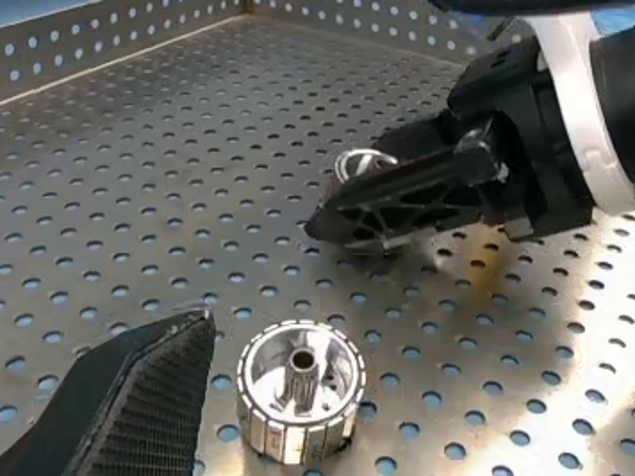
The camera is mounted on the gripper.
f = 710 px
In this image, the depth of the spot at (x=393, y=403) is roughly 8.4 in.
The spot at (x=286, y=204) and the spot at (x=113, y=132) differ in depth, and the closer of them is the spot at (x=286, y=204).
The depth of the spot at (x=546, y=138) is 8.2 in.
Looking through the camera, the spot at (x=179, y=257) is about 10.8 in away.
